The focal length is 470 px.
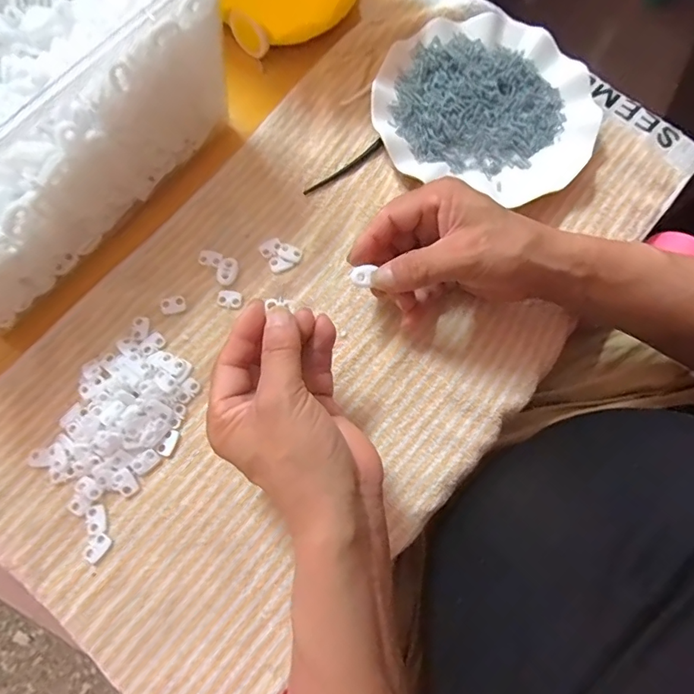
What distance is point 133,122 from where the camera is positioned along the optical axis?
301mm

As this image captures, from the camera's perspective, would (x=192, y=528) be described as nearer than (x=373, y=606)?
No

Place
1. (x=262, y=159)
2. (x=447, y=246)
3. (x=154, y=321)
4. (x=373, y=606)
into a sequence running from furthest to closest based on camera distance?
(x=262, y=159) → (x=154, y=321) → (x=447, y=246) → (x=373, y=606)

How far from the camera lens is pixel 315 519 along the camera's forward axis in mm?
232

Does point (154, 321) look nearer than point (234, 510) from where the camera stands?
No

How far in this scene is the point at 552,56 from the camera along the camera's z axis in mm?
402

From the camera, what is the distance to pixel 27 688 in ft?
2.347

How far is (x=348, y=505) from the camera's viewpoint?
0.774 ft

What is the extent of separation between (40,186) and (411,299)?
242 millimetres

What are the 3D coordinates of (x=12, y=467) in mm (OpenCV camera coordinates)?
(-231, 84, 323)

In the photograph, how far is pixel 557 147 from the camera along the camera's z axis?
387mm

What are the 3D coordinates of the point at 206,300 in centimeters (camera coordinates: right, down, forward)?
(-10.8, -3.5, 35.7)

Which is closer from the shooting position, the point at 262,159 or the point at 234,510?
the point at 234,510

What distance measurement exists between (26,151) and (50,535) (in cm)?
24.8

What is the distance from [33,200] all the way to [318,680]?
0.312 m

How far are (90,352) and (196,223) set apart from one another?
12.9 centimetres

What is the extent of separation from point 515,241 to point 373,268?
93mm

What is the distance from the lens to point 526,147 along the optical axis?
391mm

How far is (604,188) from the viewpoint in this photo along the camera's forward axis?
1.265ft

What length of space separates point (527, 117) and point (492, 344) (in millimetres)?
202

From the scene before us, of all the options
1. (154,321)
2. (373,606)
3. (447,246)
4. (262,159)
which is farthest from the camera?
(262,159)

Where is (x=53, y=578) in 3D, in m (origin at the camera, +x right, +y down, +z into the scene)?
(-0.192, 0.151, 0.306)

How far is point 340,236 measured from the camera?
0.377 meters
